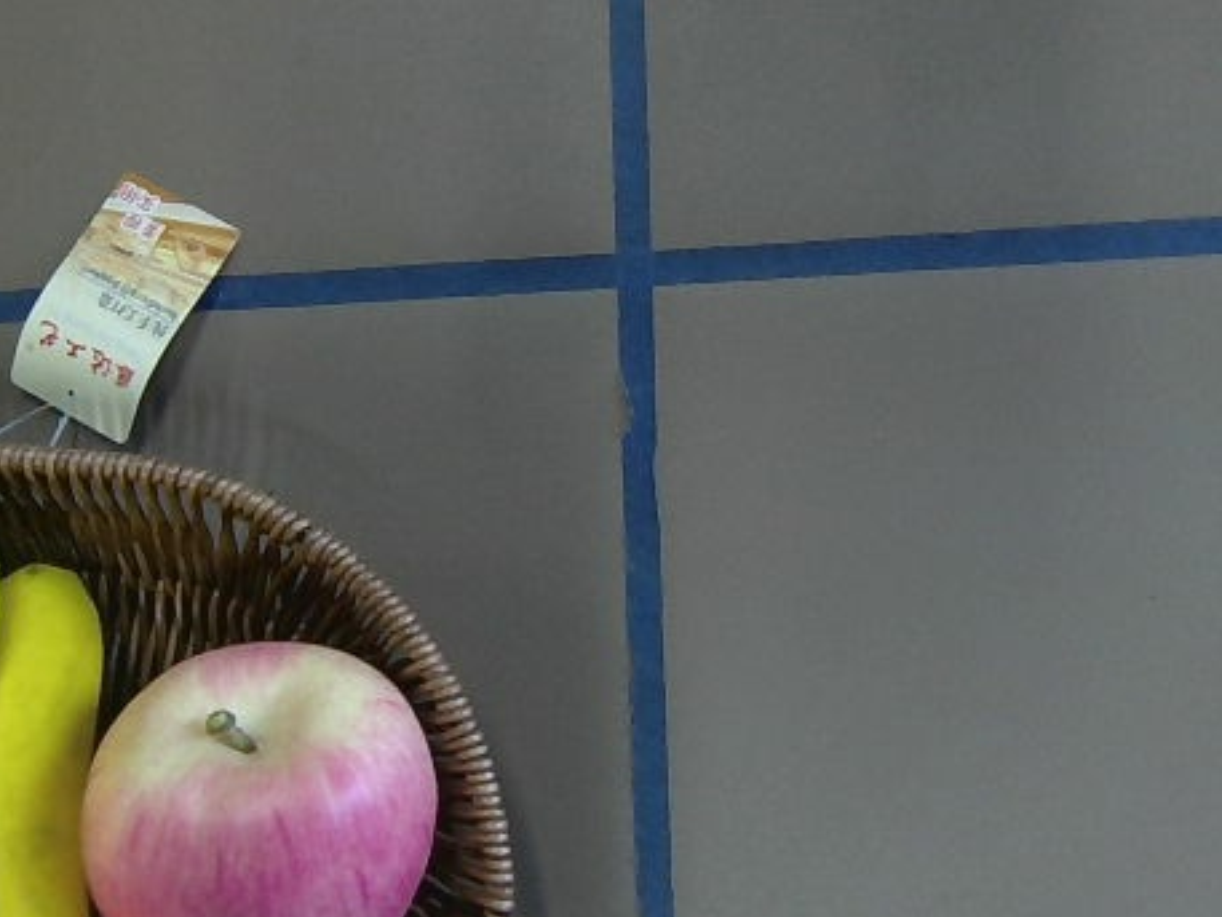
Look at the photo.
left or right: which way must the apple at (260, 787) shift to be centred horizontally in the frame?
Right
What should the robot do to move the apple at (260, 787) to where the paper tag at (105, 314) is? Give the distances along the camera's left/right, up/down and forward/back.
Left 6.9 centimetres, up 11.4 centimetres and forward 8.7 centimetres
